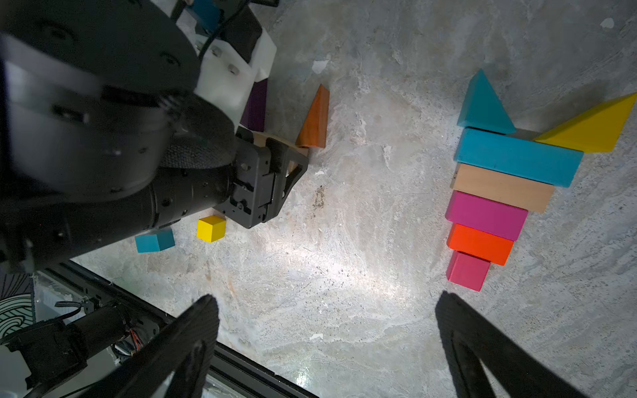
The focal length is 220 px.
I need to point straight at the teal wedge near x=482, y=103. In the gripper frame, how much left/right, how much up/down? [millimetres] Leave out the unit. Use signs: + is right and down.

(137, -68)

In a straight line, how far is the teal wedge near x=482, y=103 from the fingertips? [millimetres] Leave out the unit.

213

